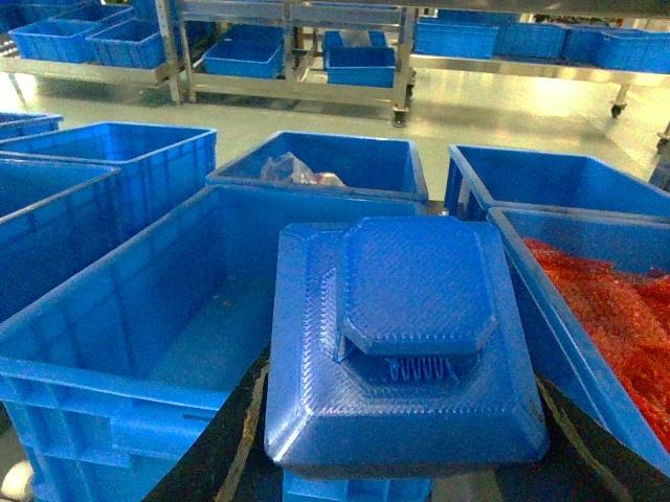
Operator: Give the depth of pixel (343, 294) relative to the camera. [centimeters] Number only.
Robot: 7
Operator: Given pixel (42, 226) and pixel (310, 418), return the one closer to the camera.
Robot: pixel (310, 418)
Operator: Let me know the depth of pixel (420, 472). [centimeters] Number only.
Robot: 7
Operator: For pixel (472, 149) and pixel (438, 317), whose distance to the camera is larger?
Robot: pixel (472, 149)
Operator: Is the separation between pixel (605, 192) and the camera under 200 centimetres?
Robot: Yep.
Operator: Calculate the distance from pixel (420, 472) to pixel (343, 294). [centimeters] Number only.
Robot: 3
